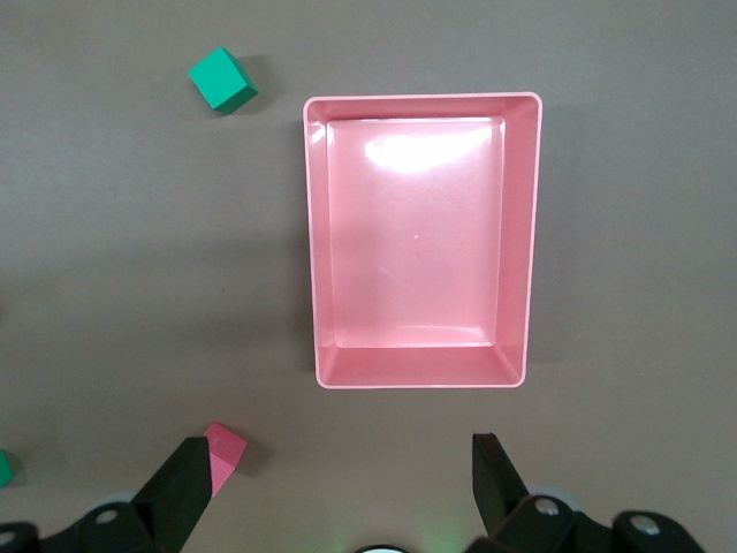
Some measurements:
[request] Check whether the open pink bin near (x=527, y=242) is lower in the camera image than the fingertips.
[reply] no
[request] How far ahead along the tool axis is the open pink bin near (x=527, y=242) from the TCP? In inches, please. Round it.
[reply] 13
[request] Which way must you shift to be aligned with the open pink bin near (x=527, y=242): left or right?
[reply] right
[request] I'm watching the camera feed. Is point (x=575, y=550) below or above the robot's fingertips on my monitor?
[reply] below
